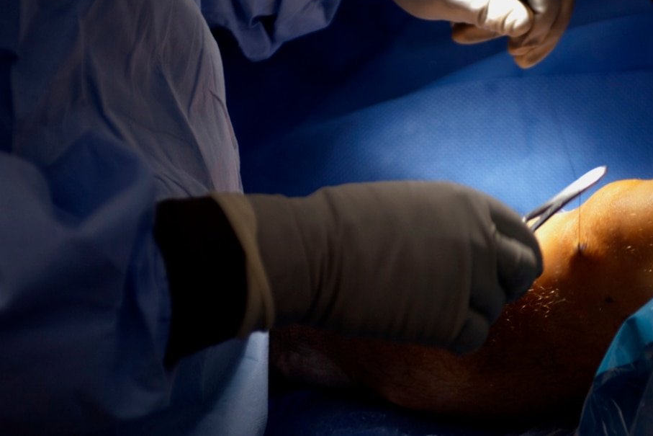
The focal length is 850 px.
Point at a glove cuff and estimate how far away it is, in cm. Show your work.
Pixel: (252, 264)
Endpoints: (235, 194), (263, 329)
Size in pixels = √((263 − 235)² + (329 − 194)²) = 138 px
Actual size ≈ 9.0 cm
Depth = focal length × actual size / size in pixels = 850 × 9.0 / 138 = 55.4 cm
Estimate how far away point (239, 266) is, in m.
0.545
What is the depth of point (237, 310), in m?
0.547
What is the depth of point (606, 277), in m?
0.815
